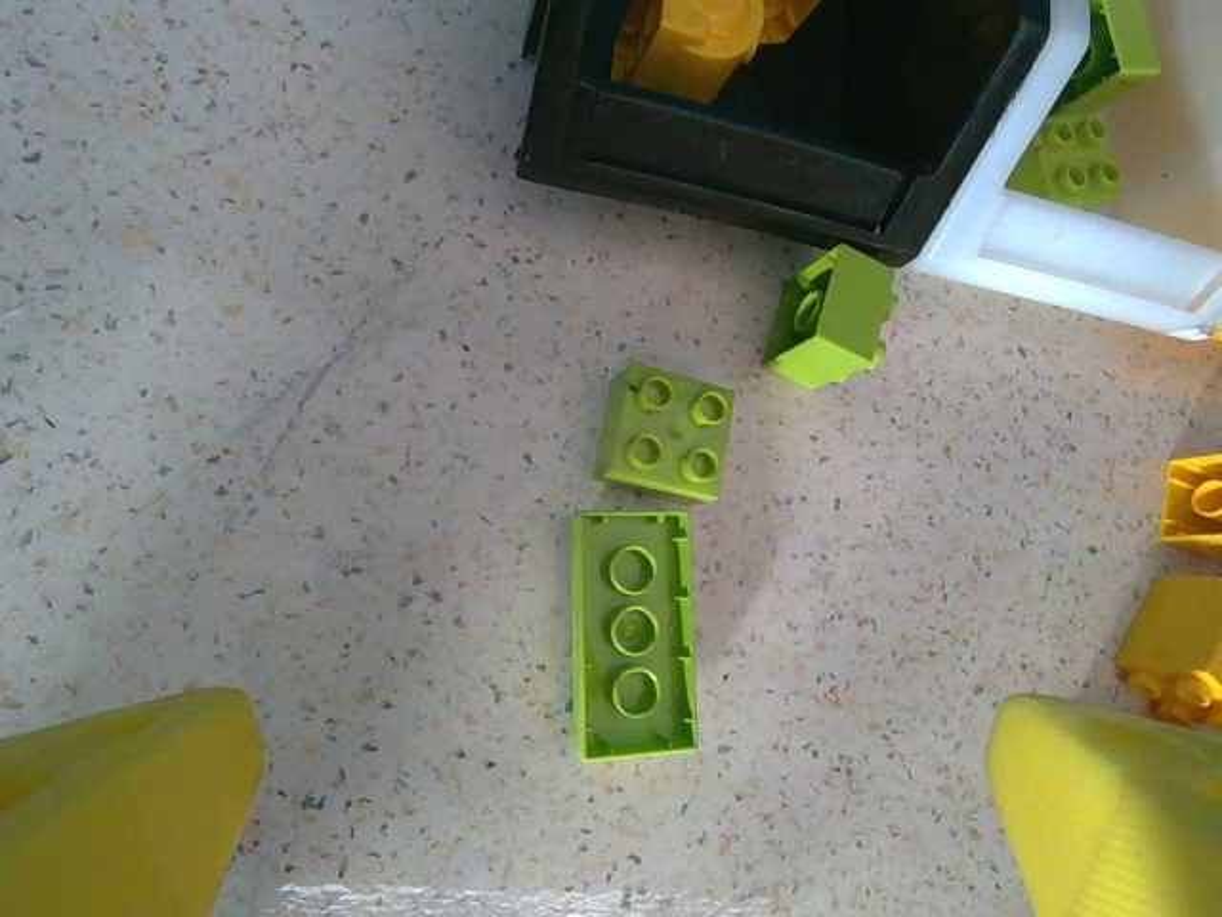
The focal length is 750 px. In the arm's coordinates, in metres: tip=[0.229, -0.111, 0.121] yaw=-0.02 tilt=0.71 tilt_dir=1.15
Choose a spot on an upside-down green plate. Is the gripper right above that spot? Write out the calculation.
Upside-down green plate: pixel (634, 639)
Going straight down, the gripper lands at: (489, 653)
Offset right in the image ~ 0.037 m
Offset up in the image ~ 0.004 m
Image right, in the arm's axes = (cos(yaw), sin(yaw)) = (cos(-0.02), sin(-0.02)) = (1.000, -0.020)
Image up, in the arm's axes = (-sin(yaw), cos(yaw)) = (0.020, 1.000)
Move = offset right * image right + offset up * image up = 0.037 * (1.000, -0.020) + 0.004 * (0.020, 1.000) = (0.037, 0.003) m
Target = tip + move = (0.229, -0.111) + (0.037, 0.003) = (0.266, -0.108) m
Distance to move = sqrt(0.037**2 + 0.003**2) = 0.037 m
Lined up (within 0.02 m)? 0.037 >= 0.02, so no
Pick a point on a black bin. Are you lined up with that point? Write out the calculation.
Black bin: pixel (764, 169)
Going straight down, the gripper lands at: (489, 653)
Offset right in the image ~ 0.062 m
Offset up in the image ~ 0.127 m
Image right, in the arm's axes = (cos(yaw), sin(yaw)) = (cos(-0.02), sin(-0.02)) = (1.000, -0.020)
Image up, in the arm's axes = (-sin(yaw), cos(yaw)) = (0.020, 1.000)
Move = offset right * image right + offset up * image up = 0.062 * (1.000, -0.020) + 0.127 * (0.020, 1.000) = (0.065, 0.126) m
Target = tip + move = (0.229, -0.111) + (0.065, 0.126) = (0.294, 0.015) m
Distance to move = sqrt(0.065**2 + 0.126**2) = 0.142 m
Lined up (within 0.02 m)? 0.142 >= 0.02, so no
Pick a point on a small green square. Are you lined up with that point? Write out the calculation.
Small green square: pixel (667, 432)
Going straight down, the gripper lands at: (489, 653)
Offset right in the image ~ 0.043 m
Offset up in the image ~ 0.059 m
Image right, in the arm's axes = (cos(yaw), sin(yaw)) = (cos(-0.02), sin(-0.02)) = (1.000, -0.020)
Image up, in the arm's axes = (-sin(yaw), cos(yaw)) = (0.020, 1.000)
Move = offset right * image right + offset up * image up = 0.043 * (1.000, -0.020) + 0.059 * (0.020, 1.000) = (0.044, 0.058) m
Target = tip + move = (0.229, -0.111) + (0.044, 0.058) = (0.273, -0.053) m
Distance to move = sqrt(0.044**2 + 0.058**2) = 0.073 m
Lined up (within 0.02 m)? 0.073 >= 0.02, so no
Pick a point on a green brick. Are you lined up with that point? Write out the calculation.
Green brick: pixel (833, 316)
Going straight down, the gripper lands at: (489, 653)
Offset right in the image ~ 0.087 m
Offset up in the image ~ 0.092 m
Image right, in the arm's axes = (cos(yaw), sin(yaw)) = (cos(-0.02), sin(-0.02)) = (1.000, -0.020)
Image up, in the arm's axes = (-sin(yaw), cos(yaw)) = (0.020, 1.000)
Move = offset right * image right + offset up * image up = 0.087 * (1.000, -0.020) + 0.092 * (0.020, 1.000) = (0.089, 0.090) m
Target = tip + move = (0.229, -0.111) + (0.089, 0.090) = (0.318, -0.021) m
Distance to move = sqrt(0.089**2 + 0.090**2) = 0.127 m
Lined up (within 0.02 m)? 0.127 >= 0.02, so no
